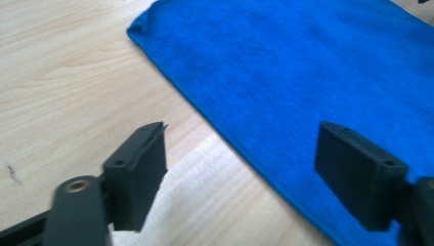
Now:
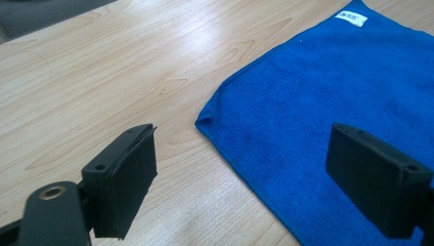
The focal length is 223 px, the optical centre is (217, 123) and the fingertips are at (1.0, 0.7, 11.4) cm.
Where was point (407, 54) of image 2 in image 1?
out of view
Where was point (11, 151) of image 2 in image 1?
out of view
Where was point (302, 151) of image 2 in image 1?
[228, 60]
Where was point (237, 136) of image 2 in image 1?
[169, 46]
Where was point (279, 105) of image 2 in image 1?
[213, 24]
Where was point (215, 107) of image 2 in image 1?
[147, 18]
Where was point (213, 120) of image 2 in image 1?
[143, 28]
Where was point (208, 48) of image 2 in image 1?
out of view
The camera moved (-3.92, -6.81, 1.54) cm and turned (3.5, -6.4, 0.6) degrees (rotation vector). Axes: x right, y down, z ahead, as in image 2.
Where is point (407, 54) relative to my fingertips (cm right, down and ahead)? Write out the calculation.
In image 1: out of view, so can't triangulate
Estimated depth: about 25.1 cm
Right of the camera: about 21.7 cm
Down from the camera: about -7.8 cm
Offset = (right, down, depth) - fingertips = (21.7, -7.8, 25.1) - (1.0, 0.7, 11.4) = (20.7, -8.5, 13.7) cm
Between the fingers? no
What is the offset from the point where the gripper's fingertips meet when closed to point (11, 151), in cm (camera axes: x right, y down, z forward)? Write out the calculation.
In image 1: out of view, so can't triangulate
Estimated depth: about 18.7 cm
Right of the camera = (x - centre x) * depth / focal length = (11 - 217) * 18.7 / 223 = -17.3 cm
Down from the camera = (y - centre y) * depth / focal length = (151 - 123) * 18.7 / 223 = 2.3 cm
Offset = (right, down, depth) - fingertips = (-17.3, 2.3, 18.7) - (1.0, 0.7, 11.4) = (-18.3, 1.6, 7.3) cm
Between the fingers? no
